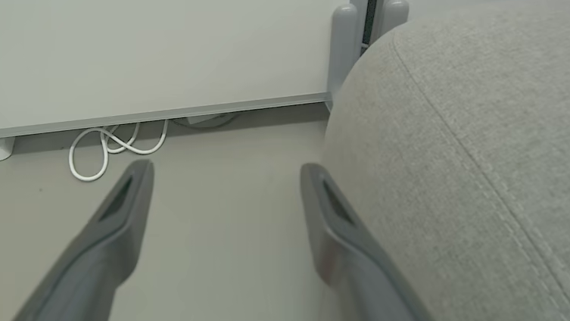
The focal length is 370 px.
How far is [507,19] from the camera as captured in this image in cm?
28.1

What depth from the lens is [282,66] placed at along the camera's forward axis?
652 millimetres

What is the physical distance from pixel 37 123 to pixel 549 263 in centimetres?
75.4

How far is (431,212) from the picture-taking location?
0.680 feet

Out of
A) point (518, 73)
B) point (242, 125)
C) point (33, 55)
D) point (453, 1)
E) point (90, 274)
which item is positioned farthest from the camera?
point (242, 125)

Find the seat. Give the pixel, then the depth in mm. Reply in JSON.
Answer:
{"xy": [543, 171], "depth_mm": 180}

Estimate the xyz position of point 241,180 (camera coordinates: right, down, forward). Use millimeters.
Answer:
(-78, 35, 651)

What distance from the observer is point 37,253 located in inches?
20.95

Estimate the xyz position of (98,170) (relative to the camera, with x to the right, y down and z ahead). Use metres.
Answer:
(-0.355, 0.020, 0.665)

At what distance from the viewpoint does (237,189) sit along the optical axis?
63.5 centimetres

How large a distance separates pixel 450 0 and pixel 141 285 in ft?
2.12

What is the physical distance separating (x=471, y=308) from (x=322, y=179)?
0.12 metres

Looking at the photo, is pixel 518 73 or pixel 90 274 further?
pixel 518 73

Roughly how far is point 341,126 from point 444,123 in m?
0.12

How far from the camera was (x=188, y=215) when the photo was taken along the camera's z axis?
59.3 centimetres

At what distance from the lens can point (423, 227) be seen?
8.24 inches

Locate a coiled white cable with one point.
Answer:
[112, 146]

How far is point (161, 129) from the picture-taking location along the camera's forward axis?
2.464 feet
